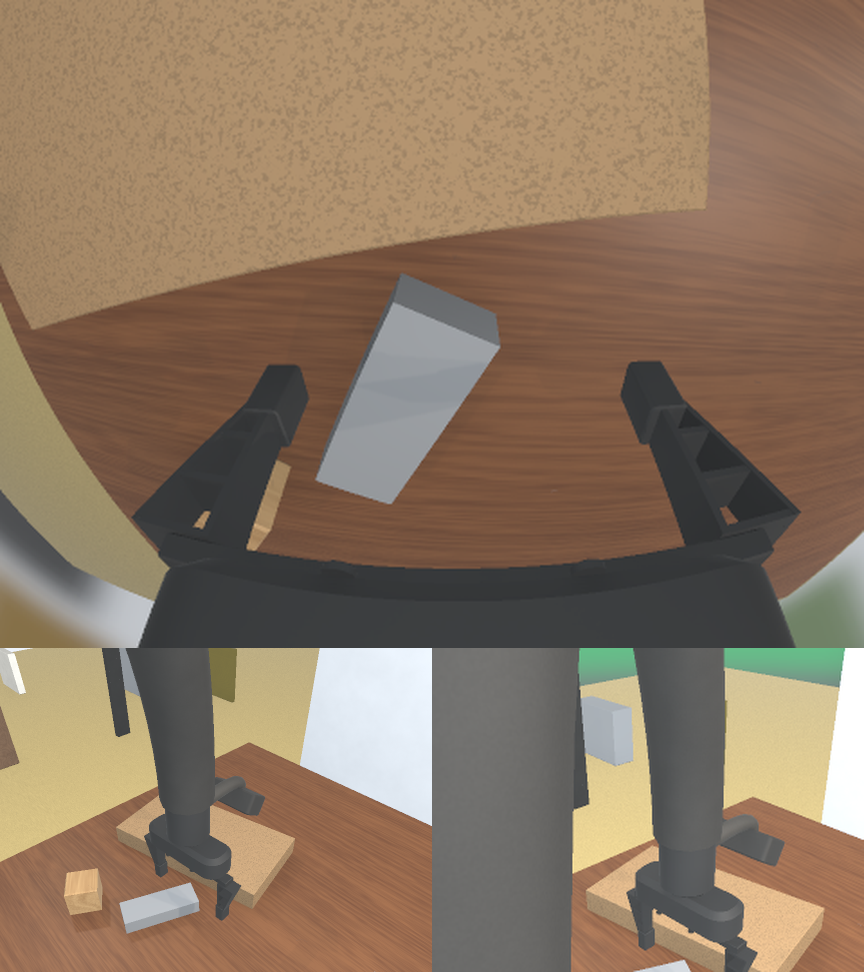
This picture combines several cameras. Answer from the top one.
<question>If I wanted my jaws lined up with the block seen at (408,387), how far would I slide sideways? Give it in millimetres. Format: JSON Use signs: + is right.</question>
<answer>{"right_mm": -16}</answer>
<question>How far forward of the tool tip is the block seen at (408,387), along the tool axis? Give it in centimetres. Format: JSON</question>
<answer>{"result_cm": 1.0}</answer>
